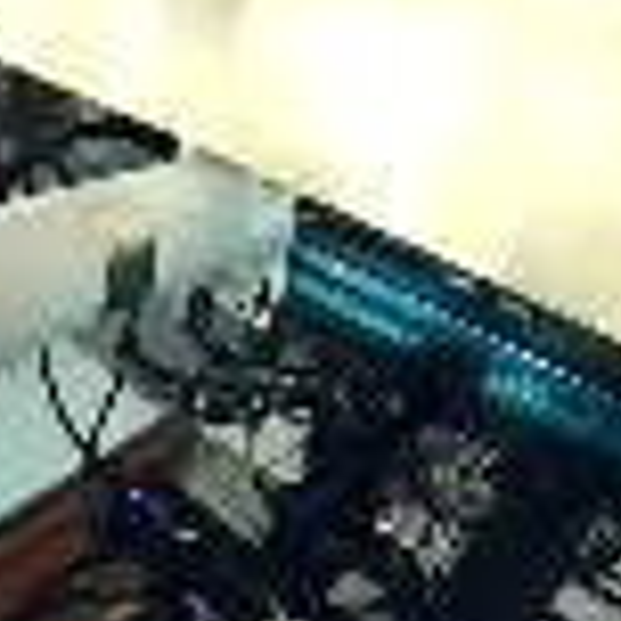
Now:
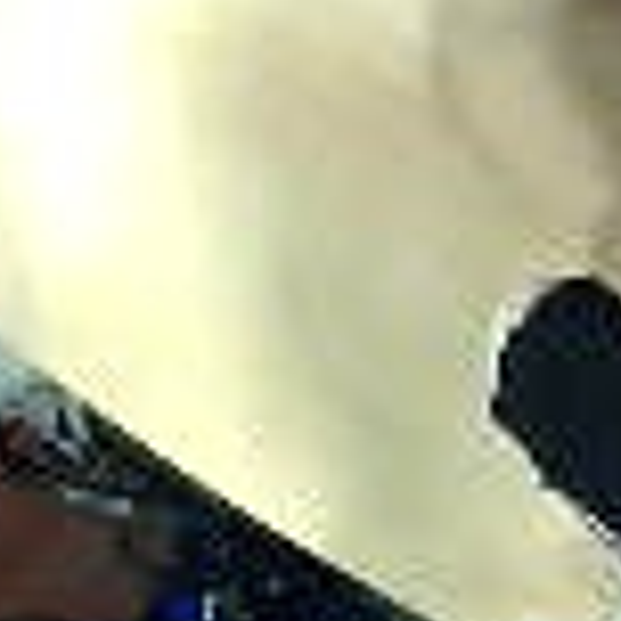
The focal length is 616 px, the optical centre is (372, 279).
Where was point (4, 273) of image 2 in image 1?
[298, 126]
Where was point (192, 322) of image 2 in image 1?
[428, 116]
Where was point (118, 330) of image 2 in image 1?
[378, 138]
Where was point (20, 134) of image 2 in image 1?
[342, 34]
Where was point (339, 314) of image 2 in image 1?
[507, 87]
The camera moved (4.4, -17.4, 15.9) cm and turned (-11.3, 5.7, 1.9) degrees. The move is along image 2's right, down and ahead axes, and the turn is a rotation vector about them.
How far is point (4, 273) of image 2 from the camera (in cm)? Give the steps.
Match in image 1: (298, 126)
Lens distortion: too large to triangulate
Depth ≈ 20.9 cm
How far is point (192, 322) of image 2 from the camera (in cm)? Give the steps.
Match in image 1: (428, 116)
Lens distortion: small
With the camera's turn undone = (428, 116) rotated by (11.3, -5.7, -1.9) degrees = (360, -23)
Disparity in y = -23 - 322 = -345 px
Pixels from centre = -23 - 279 = -302 px
Depth = (focal length * move down - pixels from centre * move ahead) / disparity = (616 * (-17.4) - (-302) * 15.9) / (-345) = (-10718.4 - (-4801.8)) / (-345) = -5916.6 / (-345) = 17.1 cm
